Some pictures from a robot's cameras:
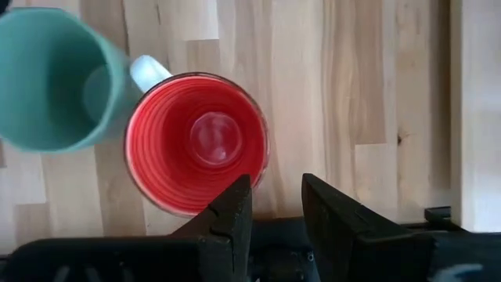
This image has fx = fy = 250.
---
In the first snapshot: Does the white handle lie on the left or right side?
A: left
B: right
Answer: A: left
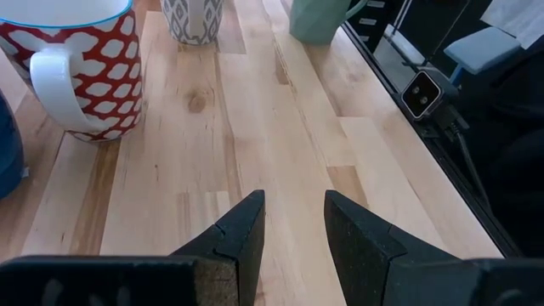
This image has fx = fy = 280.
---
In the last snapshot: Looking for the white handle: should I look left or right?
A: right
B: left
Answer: B: left
